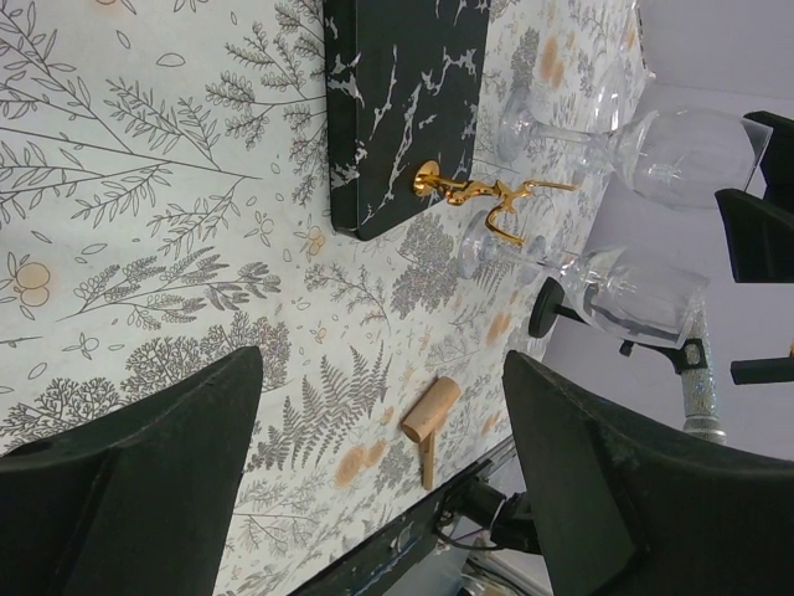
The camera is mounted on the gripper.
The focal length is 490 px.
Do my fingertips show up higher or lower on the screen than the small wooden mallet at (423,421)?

higher

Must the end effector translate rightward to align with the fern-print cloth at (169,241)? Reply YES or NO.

NO

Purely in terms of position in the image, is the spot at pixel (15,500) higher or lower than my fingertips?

lower

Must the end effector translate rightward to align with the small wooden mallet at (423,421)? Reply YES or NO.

YES

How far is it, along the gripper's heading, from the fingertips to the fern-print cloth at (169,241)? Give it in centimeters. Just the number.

7.0

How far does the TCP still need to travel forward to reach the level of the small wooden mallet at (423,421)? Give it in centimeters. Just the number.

13.3

